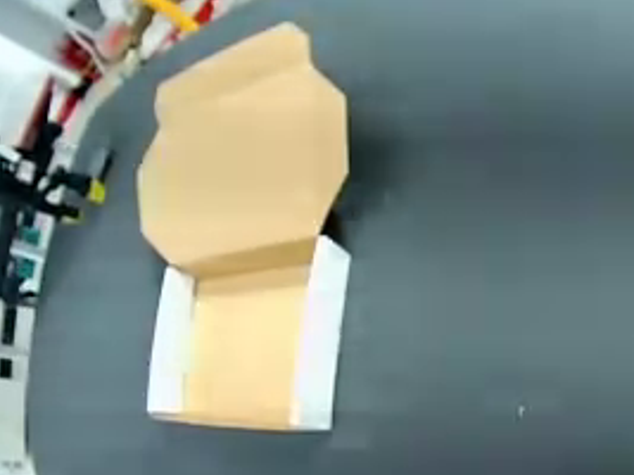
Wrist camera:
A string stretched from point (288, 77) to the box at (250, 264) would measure 7 in.
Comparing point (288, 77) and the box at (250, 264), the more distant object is the box at (250, 264).
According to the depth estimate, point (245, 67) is 17 in from the camera.
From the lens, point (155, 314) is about 22 in away.
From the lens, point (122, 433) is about 22 in away.
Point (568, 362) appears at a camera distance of 11 in.
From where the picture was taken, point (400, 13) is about 20 in away.
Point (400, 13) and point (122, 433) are 22 in apart.
